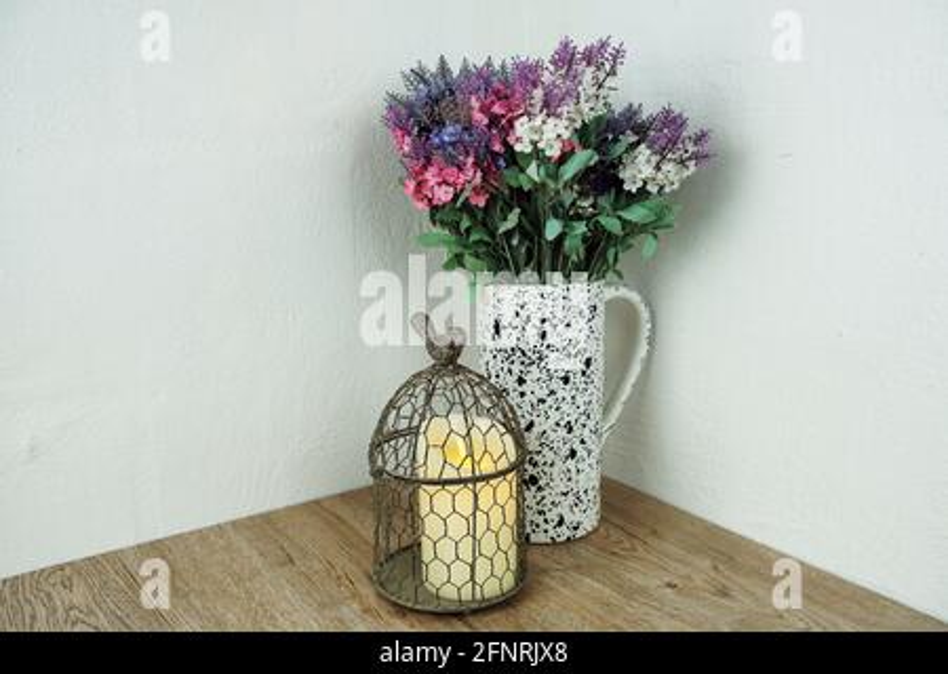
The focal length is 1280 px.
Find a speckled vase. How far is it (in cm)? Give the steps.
Position in the image: (559, 392)
Edge pixels: (550, 285), (567, 540)
Size in pixels = sqrt((567 - 550)^2 + (540 - 285)^2) = 256 px
Real size: about 22.3 cm
Depth = focal length * real size / size in pixels = 1280 * 22.3 / 256 = 111.5 cm
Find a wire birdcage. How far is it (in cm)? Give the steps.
Position in the image: (447, 487)
Edge pixels: (426, 316), (449, 611)
Size in pixels = sqrt((449 - 426)^2 + (611 - 316)^2) = 296 px
Real size: about 24.1 cm
Depth = focal length * real size / size in pixels = 1280 * 24.1 / 296 = 104.2 cm
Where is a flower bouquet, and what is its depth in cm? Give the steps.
Position in the image: (540, 161)
Edge pixels: (392, 135), (679, 182)
Size in pixels = sqrt((679 - 392)^2 + (182 - 135)^2) = 291 px
Real size: about 24.3 cm
Depth = focal length * real size / size in pixels = 1280 * 24.3 / 291 = 106.9 cm
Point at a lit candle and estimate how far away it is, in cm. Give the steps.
Position in the image: (468, 510)
Edge pixels: (462, 415), (470, 599)
Size in pixels = sqrt((470 - 462)^2 + (599 - 415)^2) = 184 px
Real size: about 14.8 cm
Depth = focal length * real size / size in pixels = 1280 * 14.8 / 184 = 103.0 cm
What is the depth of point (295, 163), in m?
1.17
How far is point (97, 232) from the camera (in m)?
1.07
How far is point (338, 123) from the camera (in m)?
1.19
